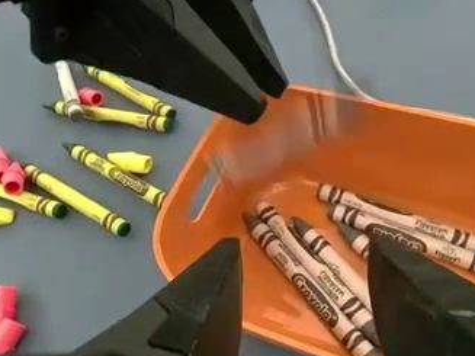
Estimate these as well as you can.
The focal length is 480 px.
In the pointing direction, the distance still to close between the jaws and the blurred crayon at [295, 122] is 4.9 in.
